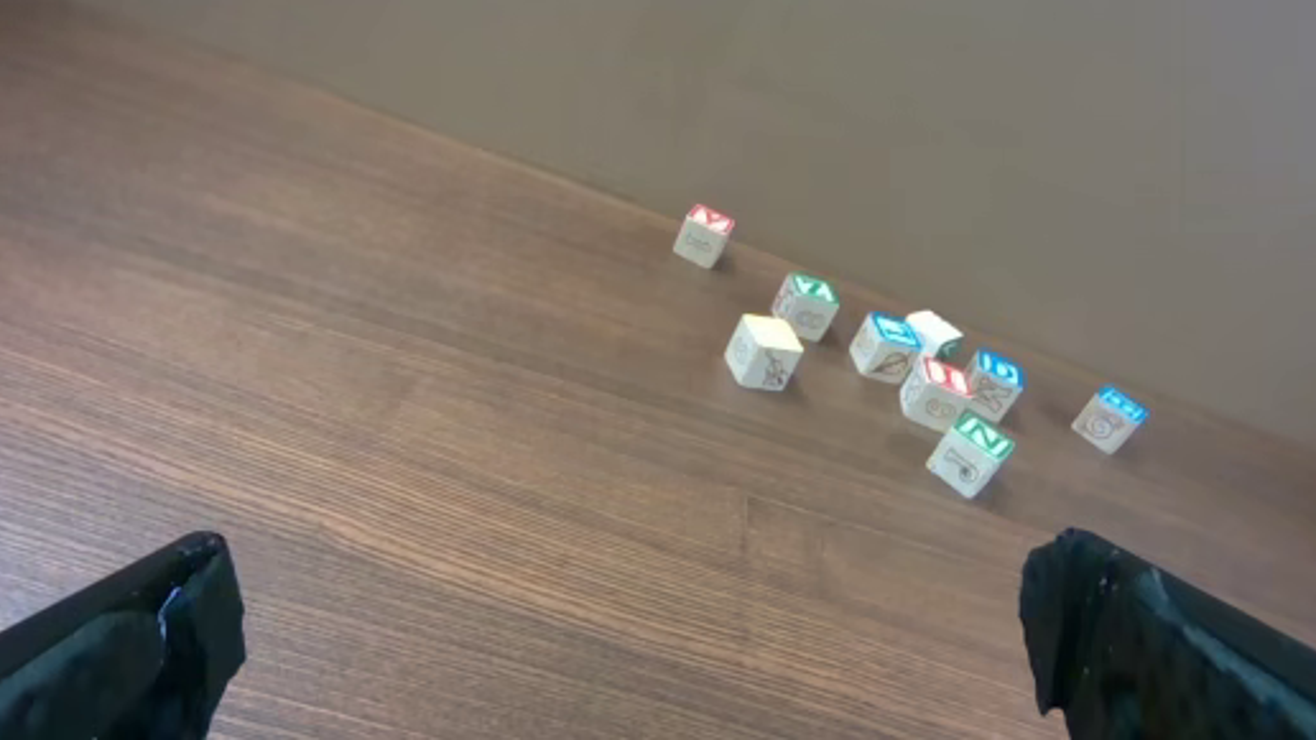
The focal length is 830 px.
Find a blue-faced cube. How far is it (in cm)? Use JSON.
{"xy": [886, 345], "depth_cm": 51.4}
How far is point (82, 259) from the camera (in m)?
0.366
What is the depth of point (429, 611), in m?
0.278
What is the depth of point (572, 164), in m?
0.623
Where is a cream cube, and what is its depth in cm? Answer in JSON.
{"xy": [978, 447], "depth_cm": 44.2}
